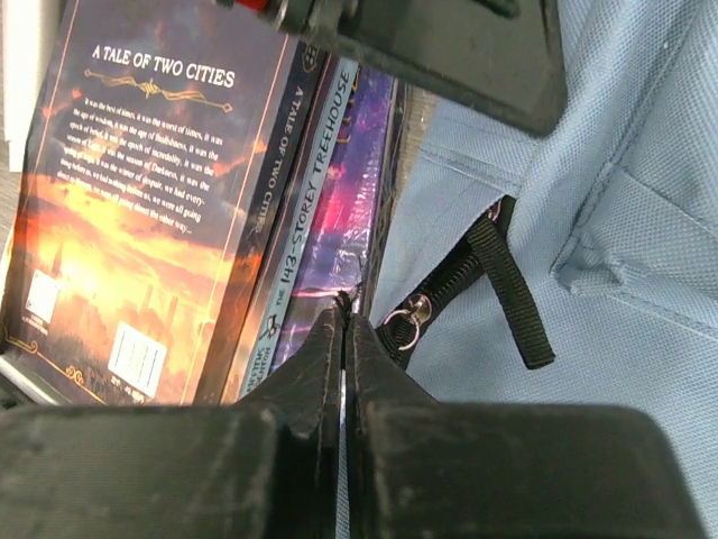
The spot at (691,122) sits 14.9 centimeters from the camera.
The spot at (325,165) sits 22.1 centimeters from the camera.
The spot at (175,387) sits 20.2 centimeters from the camera.
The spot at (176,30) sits 20.7 centimeters from the camera.
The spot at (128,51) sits 22.1 centimeters from the camera.
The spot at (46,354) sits 24.0 centimeters from the camera.
